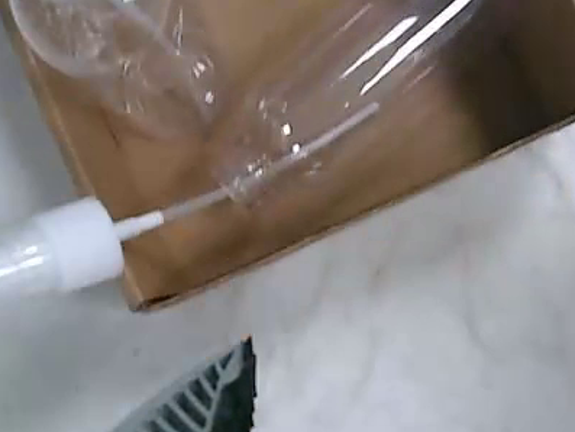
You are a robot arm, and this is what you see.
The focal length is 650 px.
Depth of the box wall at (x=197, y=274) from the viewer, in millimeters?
Roughly 245 millimeters.
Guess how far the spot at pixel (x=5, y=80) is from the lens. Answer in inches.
Roughly 10.8 inches.
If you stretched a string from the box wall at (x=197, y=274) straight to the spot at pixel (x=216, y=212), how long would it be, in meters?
Roughly 0.025 meters.
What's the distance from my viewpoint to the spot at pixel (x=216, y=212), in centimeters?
Roughly 24.8 centimeters.
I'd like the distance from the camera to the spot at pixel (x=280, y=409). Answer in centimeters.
Roughly 24.2 centimeters.
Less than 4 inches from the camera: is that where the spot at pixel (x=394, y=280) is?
No.
